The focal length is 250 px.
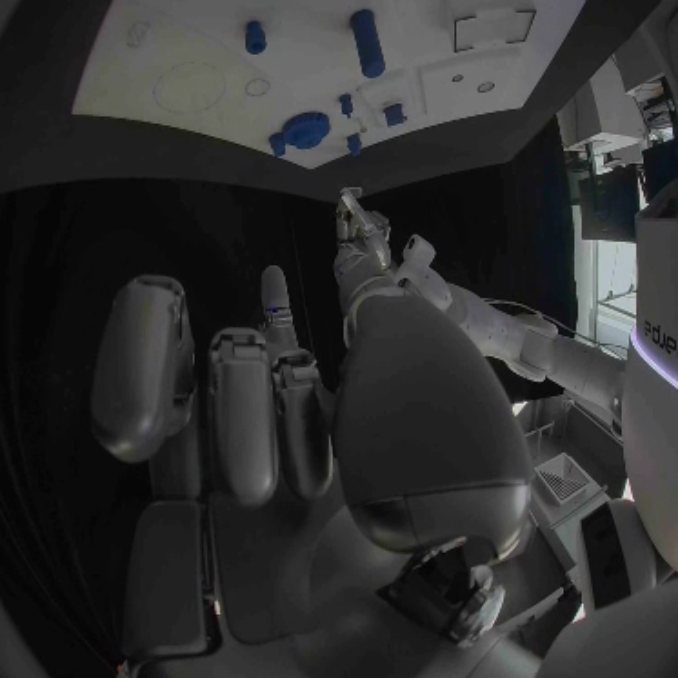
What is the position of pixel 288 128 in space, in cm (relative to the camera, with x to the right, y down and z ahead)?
(-6.1, -20.2, 24.6)

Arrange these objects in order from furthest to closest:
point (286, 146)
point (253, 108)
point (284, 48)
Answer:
point (286, 146) → point (253, 108) → point (284, 48)

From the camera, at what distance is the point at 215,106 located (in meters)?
0.17

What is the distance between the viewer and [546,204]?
2.994ft

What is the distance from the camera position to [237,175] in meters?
0.36

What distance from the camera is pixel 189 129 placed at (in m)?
0.19

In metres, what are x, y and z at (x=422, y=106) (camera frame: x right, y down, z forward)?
(0.113, -0.245, 0.255)

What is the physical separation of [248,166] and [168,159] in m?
0.14

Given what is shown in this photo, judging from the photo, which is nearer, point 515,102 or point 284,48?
point 284,48

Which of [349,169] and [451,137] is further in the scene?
[349,169]

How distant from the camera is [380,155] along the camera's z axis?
43.6cm

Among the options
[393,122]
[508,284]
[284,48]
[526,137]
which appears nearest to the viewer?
[284,48]

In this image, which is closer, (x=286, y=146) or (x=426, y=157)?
(x=286, y=146)

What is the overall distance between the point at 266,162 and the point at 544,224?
132.1 cm

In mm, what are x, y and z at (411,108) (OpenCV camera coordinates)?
(97, -240, 254)

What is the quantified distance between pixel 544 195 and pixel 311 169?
1240 millimetres

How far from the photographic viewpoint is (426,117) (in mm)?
284

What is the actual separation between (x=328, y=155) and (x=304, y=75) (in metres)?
0.23

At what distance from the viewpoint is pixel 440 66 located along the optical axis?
173 millimetres

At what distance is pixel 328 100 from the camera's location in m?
0.22

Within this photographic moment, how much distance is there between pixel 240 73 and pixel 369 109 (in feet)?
0.58

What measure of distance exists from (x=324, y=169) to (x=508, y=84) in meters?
0.36

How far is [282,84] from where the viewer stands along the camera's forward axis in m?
0.18
